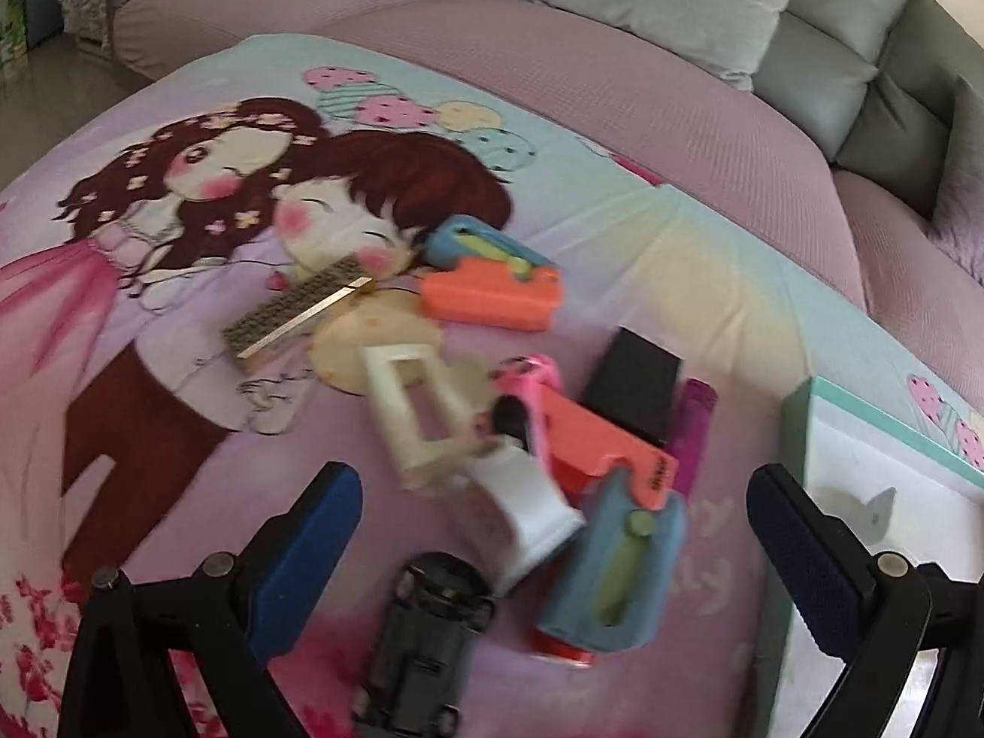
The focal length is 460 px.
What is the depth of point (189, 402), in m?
0.154
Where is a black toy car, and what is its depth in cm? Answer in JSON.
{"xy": [422, 645], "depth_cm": 12.6}
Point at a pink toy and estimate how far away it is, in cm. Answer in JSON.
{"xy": [526, 389], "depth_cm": 16.3}
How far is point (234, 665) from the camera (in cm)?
4.0
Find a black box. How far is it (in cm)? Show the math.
Pixel: (632, 389)
Endpoints: (597, 363), (672, 405)
Span in the image = √((672 − 597)² + (405 − 363)²) = 86 px
Actual span ≈ 3.9 cm
Depth = focal length × actual span ÷ span in the image = 460 × 3.9 ÷ 86 = 20.9 cm
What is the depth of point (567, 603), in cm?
13.0
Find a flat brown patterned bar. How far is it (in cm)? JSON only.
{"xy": [295, 308], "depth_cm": 18.7}
